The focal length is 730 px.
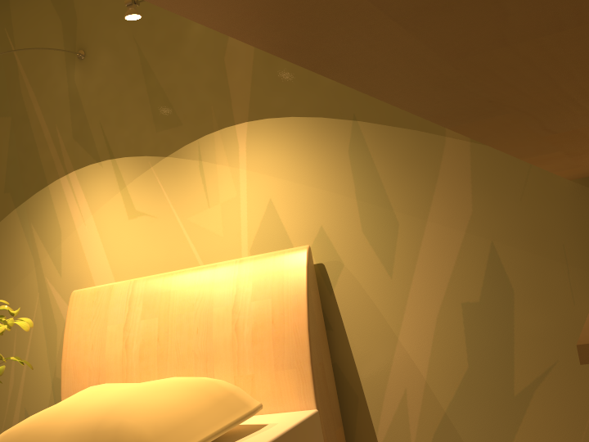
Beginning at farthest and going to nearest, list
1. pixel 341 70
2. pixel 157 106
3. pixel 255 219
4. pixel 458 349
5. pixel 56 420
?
pixel 157 106, pixel 255 219, pixel 458 349, pixel 56 420, pixel 341 70

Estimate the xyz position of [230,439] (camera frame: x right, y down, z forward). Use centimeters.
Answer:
(-18, 61, 205)

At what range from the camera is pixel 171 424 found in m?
1.94

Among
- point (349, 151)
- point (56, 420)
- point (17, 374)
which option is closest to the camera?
point (56, 420)

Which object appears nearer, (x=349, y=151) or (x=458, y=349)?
(x=458, y=349)

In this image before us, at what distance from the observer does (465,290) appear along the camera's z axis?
2.26 metres

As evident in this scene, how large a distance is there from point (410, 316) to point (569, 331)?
1.63ft

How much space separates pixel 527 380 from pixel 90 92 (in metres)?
1.93

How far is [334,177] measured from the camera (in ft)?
8.01

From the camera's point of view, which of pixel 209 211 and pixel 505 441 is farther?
pixel 209 211

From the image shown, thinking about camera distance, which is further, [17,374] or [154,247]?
[17,374]

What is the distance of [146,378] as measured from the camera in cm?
255

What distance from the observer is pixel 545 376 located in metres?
2.16

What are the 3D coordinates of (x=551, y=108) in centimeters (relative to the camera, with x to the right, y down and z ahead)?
(25, -11, 69)

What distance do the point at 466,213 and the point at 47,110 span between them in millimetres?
1740

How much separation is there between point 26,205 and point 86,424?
1.29m

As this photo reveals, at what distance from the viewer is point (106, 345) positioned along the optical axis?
267 cm

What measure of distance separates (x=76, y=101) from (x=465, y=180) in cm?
157

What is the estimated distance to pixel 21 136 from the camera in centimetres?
303

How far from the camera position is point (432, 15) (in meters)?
0.35

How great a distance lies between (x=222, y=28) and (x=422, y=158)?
204 centimetres

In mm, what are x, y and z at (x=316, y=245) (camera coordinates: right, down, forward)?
(75, 85, 2474)

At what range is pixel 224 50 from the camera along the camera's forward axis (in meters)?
2.61
